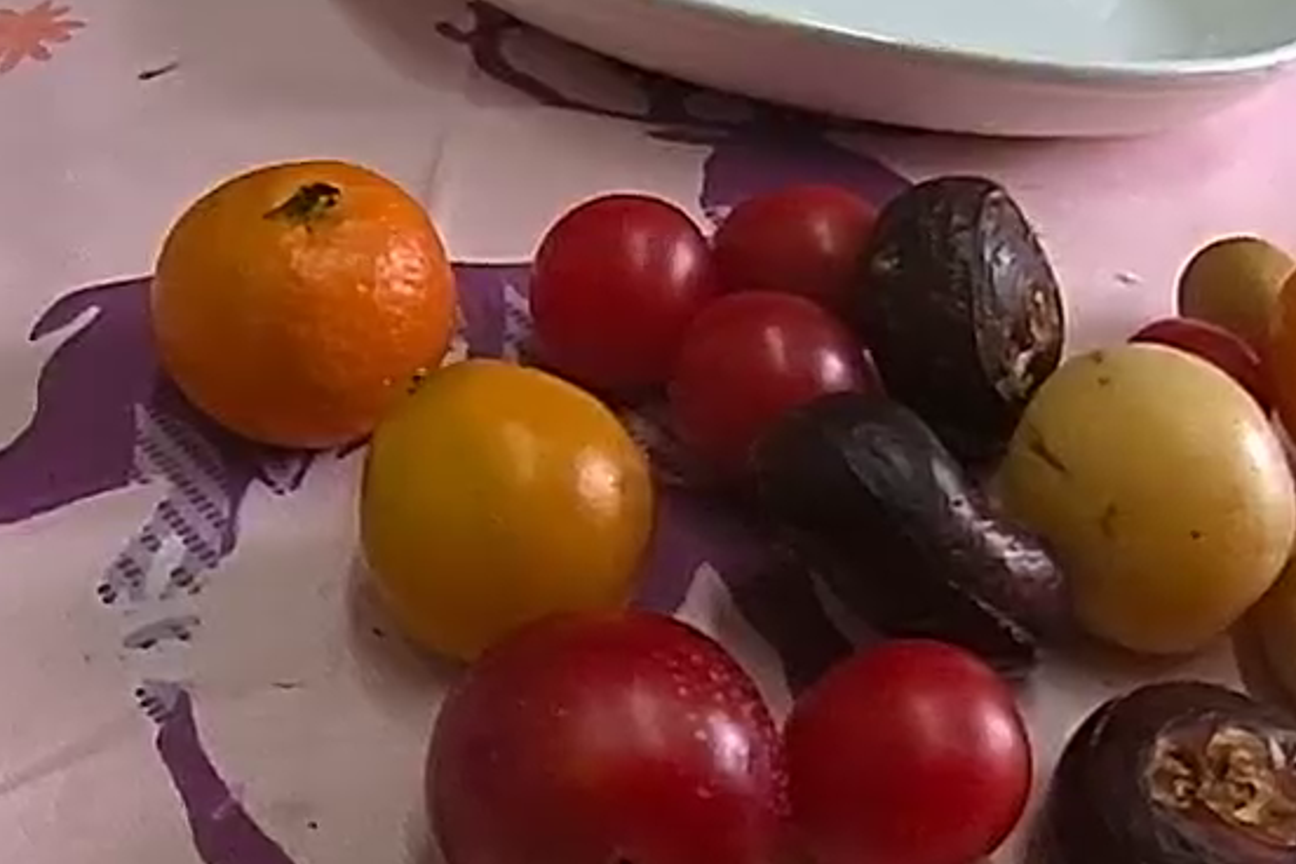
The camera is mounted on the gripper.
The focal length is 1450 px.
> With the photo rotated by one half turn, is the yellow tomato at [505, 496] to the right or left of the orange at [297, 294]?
Left.
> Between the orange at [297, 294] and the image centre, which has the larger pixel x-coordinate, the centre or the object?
The centre.
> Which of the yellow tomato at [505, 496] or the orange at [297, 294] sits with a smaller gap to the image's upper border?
The orange.
